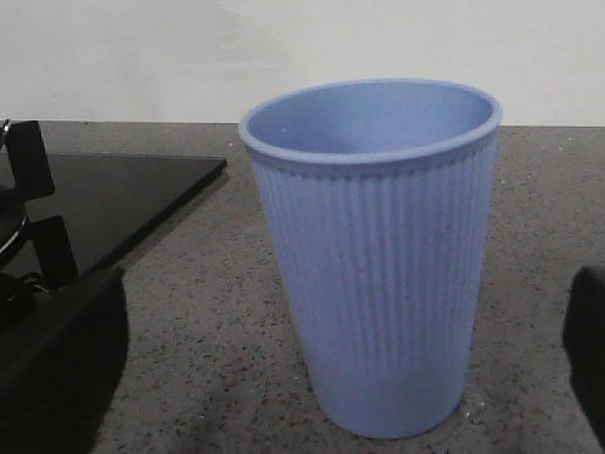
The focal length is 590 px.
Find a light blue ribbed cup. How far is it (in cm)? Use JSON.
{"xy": [374, 168], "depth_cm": 15.5}
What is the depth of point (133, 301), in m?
0.297
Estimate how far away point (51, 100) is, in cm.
60.4
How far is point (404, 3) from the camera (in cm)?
47.9
